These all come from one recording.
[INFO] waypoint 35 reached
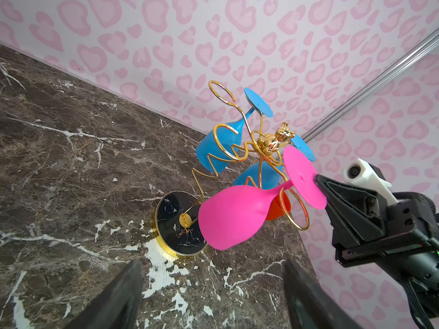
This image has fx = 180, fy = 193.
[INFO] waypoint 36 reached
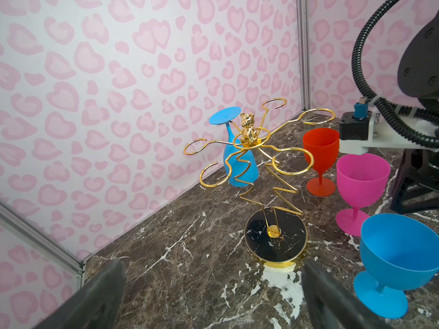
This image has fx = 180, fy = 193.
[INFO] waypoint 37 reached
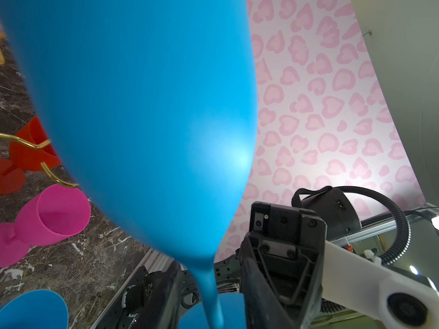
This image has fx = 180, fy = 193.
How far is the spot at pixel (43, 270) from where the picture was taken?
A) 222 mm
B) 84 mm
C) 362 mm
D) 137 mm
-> C
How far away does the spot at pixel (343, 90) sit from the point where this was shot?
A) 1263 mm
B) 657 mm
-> B
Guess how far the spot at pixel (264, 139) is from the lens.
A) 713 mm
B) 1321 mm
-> A
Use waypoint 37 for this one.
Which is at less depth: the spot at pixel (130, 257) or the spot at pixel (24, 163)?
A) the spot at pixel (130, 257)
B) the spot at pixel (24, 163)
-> B
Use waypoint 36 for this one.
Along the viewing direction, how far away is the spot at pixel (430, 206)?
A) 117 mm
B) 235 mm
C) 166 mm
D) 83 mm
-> B
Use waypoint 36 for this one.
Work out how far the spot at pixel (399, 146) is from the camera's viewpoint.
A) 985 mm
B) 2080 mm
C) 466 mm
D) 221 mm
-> D
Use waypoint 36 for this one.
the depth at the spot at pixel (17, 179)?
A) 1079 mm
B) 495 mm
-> B
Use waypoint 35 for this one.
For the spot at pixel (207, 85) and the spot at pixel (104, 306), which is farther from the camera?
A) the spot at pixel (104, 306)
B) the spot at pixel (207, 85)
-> B
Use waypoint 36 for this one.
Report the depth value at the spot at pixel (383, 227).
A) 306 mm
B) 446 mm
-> A
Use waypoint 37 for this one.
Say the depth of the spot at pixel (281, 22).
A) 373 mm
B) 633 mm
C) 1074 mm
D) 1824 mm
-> B
